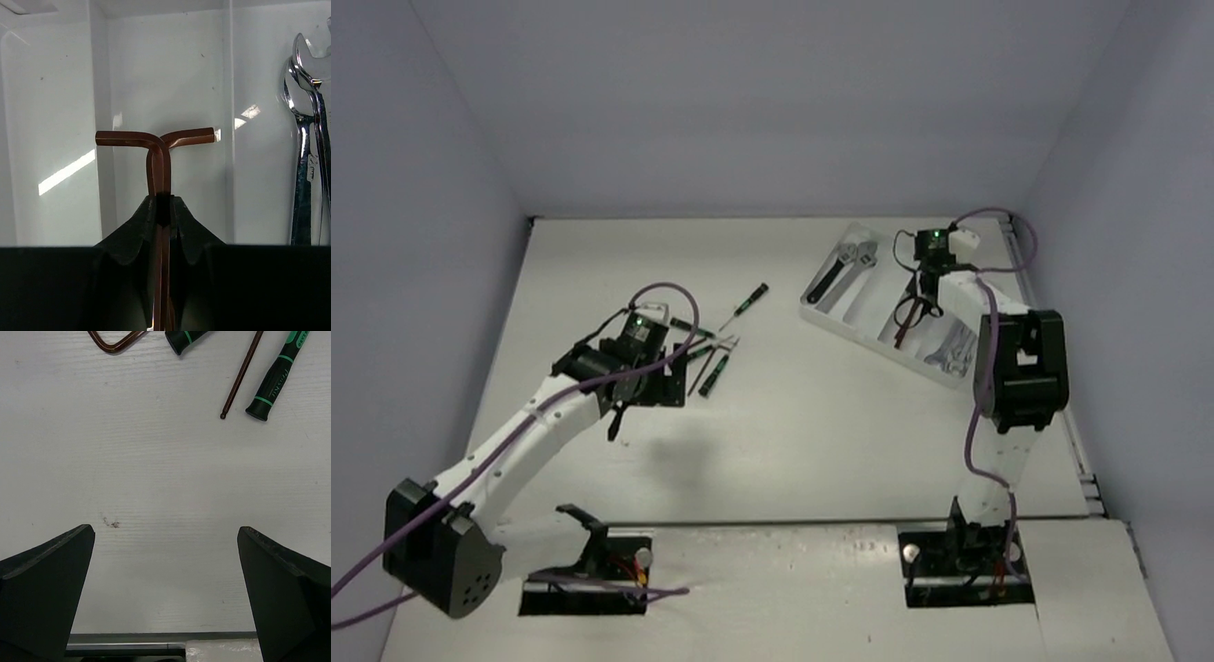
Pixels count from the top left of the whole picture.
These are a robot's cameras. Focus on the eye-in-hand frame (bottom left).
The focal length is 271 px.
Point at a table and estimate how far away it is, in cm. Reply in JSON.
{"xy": [163, 456], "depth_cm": 24.3}
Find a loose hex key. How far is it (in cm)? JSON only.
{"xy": [241, 375], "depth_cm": 21.9}
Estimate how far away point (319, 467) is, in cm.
24.2
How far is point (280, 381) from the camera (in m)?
0.208
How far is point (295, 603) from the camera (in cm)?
8.1
